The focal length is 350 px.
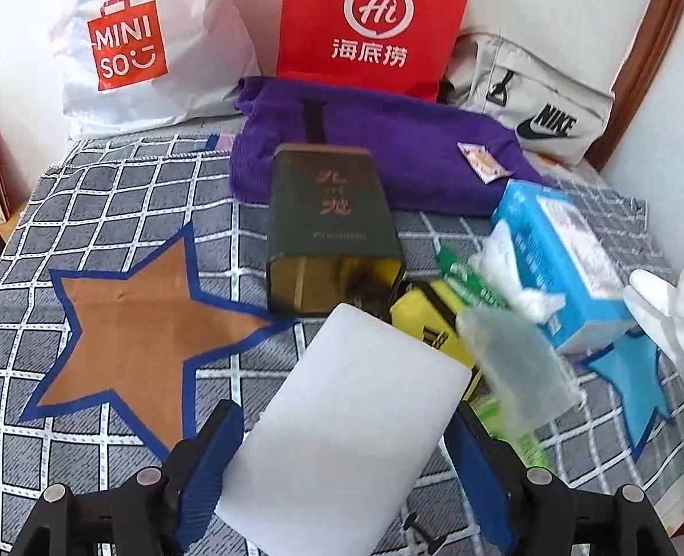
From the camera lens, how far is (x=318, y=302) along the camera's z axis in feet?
0.73

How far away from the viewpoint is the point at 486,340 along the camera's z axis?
0.20 metres

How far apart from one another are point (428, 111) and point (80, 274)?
0.45m

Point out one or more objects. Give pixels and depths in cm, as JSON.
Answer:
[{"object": "purple towel", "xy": [378, 141], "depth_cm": 39.1}, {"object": "yellow pouch", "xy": [429, 318], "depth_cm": 22.2}, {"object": "white foam sponge", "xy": [349, 444], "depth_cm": 8.7}, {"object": "dark green tin", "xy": [332, 233], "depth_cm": 19.8}]

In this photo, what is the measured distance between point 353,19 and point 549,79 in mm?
312

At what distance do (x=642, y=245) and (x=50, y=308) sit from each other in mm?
749

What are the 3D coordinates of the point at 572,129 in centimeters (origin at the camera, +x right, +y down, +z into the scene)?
(38.3, -26.2, 46.3)

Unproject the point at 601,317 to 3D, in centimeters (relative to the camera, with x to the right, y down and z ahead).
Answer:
(19.5, 2.4, 21.1)

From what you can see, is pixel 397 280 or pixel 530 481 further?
pixel 397 280

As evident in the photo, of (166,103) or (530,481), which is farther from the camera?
(166,103)

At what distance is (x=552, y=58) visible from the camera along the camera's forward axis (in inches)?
15.84

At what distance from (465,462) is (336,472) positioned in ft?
0.12

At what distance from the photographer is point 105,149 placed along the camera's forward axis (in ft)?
1.04

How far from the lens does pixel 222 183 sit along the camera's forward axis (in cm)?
29.9

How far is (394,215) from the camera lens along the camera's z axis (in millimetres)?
313

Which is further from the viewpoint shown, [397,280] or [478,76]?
[478,76]

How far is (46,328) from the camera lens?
0.18 m

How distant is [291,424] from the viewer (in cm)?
9.1
